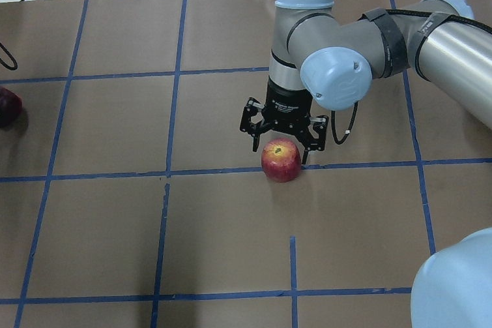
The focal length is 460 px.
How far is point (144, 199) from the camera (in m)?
0.874
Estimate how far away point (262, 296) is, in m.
0.786
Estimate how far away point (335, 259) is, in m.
0.804
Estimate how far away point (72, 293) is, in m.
0.805
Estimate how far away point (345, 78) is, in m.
0.525
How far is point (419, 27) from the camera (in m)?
0.532
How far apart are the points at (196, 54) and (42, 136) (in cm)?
36.7
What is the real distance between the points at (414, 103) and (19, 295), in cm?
83.0
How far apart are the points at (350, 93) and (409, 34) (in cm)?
9.8
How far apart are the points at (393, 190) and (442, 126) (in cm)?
17.3
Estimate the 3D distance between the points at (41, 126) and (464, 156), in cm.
86.0
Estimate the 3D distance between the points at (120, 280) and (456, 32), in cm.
66.6
